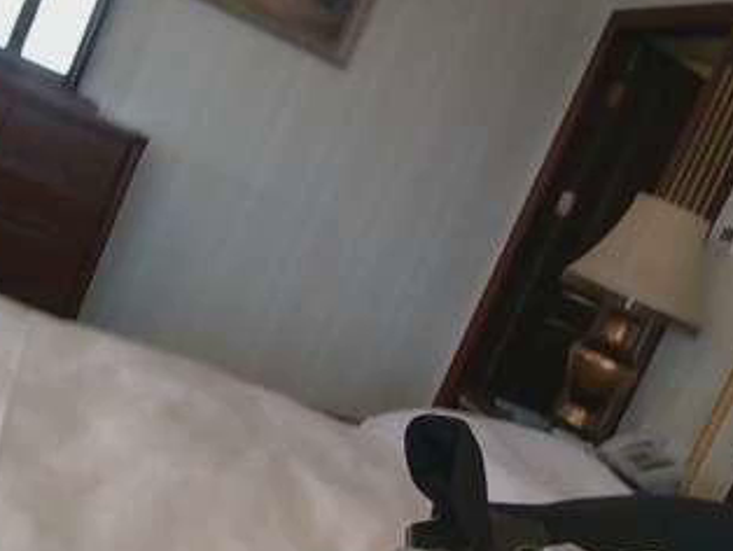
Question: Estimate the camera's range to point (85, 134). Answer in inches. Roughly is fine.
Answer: About 113 in.

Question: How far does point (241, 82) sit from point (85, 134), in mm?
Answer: About 761 mm.

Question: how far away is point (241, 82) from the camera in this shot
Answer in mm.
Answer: About 3454 mm.

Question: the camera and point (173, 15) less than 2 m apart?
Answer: Nope.

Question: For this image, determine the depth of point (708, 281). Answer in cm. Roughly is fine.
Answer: About 274 cm.

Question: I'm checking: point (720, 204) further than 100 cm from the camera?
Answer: Yep.

